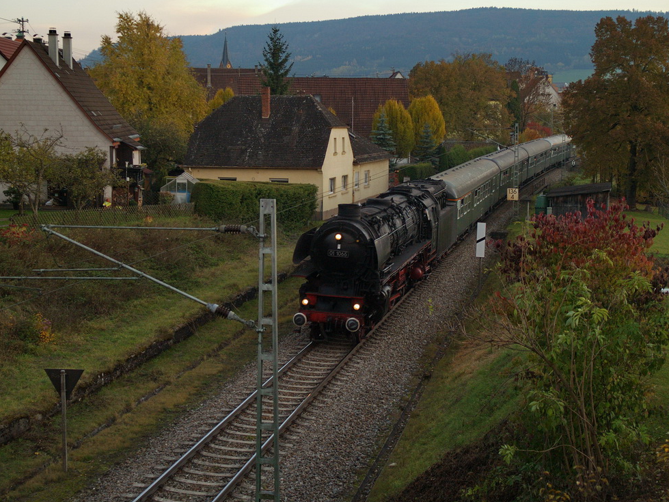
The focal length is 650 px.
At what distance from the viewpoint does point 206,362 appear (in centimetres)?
1630

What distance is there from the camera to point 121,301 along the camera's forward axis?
1899 cm

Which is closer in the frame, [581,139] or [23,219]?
[23,219]

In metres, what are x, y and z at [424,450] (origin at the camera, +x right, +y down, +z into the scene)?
(1.56, 3.47, 11.26)

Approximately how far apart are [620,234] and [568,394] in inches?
106

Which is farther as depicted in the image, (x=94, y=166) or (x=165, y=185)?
(x=165, y=185)

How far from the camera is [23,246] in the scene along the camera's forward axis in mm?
18771

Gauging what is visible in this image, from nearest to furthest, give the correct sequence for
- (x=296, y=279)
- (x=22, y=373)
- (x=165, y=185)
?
(x=22, y=373), (x=296, y=279), (x=165, y=185)

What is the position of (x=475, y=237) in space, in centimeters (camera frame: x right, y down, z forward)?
(707, -67, 3240)

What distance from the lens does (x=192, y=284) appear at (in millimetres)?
21644

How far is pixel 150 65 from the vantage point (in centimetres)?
4413

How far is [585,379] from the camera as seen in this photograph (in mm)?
7652

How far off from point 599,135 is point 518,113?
152ft

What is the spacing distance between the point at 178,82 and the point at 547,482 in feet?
141

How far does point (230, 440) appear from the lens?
39.2ft

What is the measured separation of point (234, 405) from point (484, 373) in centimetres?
531

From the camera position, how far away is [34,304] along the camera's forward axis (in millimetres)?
17021

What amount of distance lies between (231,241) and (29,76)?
13127 millimetres

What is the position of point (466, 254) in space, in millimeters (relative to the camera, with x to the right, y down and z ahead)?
(5747, 163, 28122)

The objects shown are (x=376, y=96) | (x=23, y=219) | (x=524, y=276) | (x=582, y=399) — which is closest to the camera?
(x=582, y=399)

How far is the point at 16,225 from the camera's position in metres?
19.7

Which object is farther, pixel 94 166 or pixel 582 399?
pixel 94 166

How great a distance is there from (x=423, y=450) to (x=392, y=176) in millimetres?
38490
